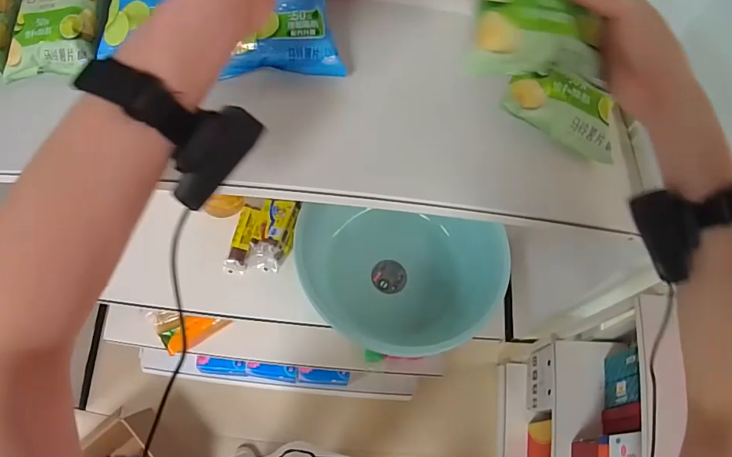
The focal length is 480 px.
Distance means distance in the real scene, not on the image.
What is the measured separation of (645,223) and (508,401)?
4.343 ft

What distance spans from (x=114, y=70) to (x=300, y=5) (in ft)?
0.754

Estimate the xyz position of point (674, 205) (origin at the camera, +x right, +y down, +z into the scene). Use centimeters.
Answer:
(22.7, -2.1, 29.5)

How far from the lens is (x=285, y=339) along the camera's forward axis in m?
1.128

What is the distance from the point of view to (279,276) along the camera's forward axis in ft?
2.561

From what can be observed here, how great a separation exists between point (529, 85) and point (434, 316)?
17.93 inches

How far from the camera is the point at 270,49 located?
421 millimetres

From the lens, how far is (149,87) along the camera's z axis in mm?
239

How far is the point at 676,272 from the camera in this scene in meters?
0.291

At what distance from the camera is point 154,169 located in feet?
0.837

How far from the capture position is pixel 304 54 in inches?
16.72

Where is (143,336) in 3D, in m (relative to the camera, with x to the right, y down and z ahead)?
(-0.564, 0.272, 1.091)

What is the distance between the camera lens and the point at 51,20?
1.294 feet

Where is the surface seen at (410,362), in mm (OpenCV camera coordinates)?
(112, 327, 1128)

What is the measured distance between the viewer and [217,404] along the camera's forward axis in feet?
4.635
